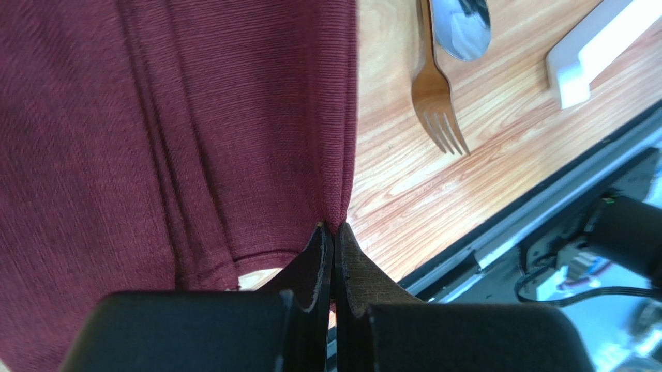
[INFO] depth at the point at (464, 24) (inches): 6.4
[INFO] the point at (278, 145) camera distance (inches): 6.1
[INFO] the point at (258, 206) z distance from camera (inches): 6.5
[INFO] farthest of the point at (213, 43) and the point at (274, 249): point at (274, 249)
